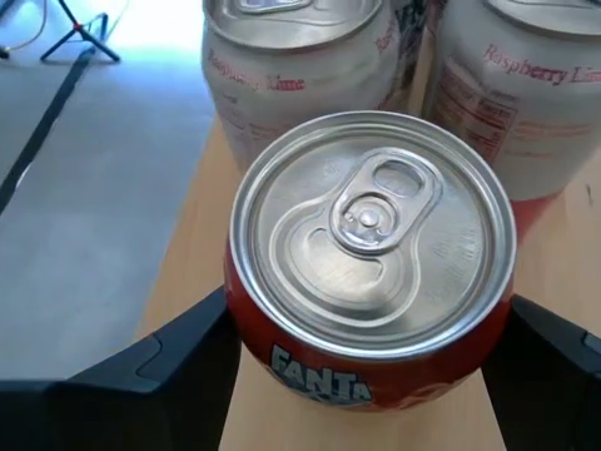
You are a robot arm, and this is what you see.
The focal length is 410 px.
Length of the straight line joining the fanta can seen at (x=372, y=271) and the spot at pixel (x=540, y=134) in cm?

about 8.2 centimetres

Where along the depth axis is the fanta can seen at (x=372, y=271), counting from the camera in cm?

about 7.2 centimetres

The raspberry lime cans seen at (x=554, y=87) — depth in cm?

about 10.6 centimetres

The raspberry lime cans seen at (x=554, y=87) from the spot at pixel (x=511, y=43), distance in cm?

about 1.6 centimetres

is the spot at pixel (x=203, y=173) behind the spot at pixel (x=511, y=43) depth-wise

yep

